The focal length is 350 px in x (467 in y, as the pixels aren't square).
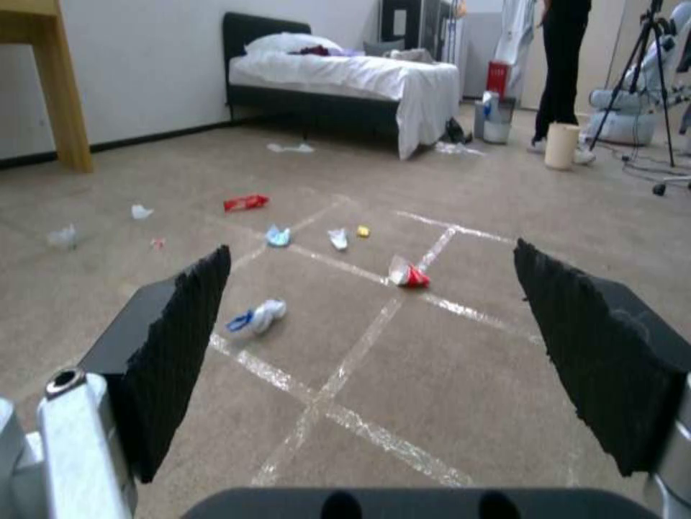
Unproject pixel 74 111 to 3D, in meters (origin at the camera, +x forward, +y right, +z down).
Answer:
(2.090, -1.646, -0.671)

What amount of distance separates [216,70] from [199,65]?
19.5 centimetres

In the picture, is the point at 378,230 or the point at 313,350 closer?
the point at 313,350

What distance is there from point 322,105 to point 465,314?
7.558ft

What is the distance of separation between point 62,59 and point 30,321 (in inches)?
62.33

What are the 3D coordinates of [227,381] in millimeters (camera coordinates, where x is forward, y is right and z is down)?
(860, -296, 225)

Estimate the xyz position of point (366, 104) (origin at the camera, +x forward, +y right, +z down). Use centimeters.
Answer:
(279.8, 15.2, -93.4)

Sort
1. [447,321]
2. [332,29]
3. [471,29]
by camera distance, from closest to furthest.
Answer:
[447,321] < [332,29] < [471,29]

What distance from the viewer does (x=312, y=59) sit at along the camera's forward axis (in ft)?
9.962

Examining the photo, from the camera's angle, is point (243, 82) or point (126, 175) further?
point (243, 82)

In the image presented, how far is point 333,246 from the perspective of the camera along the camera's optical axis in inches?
57.81

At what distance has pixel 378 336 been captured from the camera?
1014mm

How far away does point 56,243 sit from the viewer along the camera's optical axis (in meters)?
1.364

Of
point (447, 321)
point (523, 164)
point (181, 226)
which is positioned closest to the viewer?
point (447, 321)

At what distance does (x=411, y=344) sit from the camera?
990mm

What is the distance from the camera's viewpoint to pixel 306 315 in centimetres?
108.7

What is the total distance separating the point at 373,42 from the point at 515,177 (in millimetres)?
4128

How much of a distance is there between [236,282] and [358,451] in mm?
690

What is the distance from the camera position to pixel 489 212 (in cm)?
185.1

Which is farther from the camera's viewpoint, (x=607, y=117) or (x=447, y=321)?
(x=607, y=117)

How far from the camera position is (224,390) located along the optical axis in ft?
2.752

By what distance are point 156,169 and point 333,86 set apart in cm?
143.9

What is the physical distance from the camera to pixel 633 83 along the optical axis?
10.219 feet
